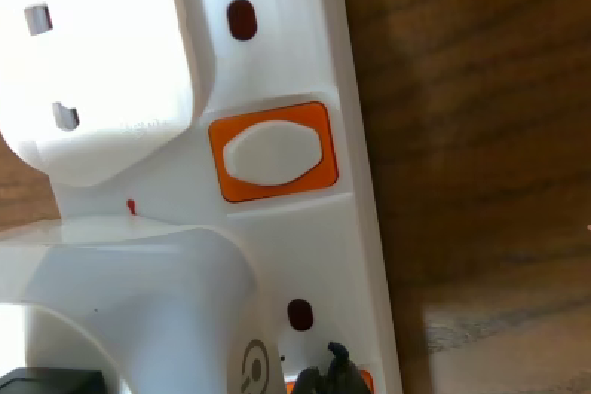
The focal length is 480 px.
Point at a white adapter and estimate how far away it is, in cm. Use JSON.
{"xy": [80, 42], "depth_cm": 8.7}
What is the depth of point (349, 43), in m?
0.096
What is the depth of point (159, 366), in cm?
6.6
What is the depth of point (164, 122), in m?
0.087
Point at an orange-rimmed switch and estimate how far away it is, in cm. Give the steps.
Location: (272, 143)
Edge pixels: (215, 163), (331, 142)
Span in pixels = √((331 - 215)² + (163 - 142)²) = 118 px
Actual span ≈ 2.1 cm
Depth = focal length · actual span / span in pixels = 480 · 2.1 / 118 = 8.5 cm
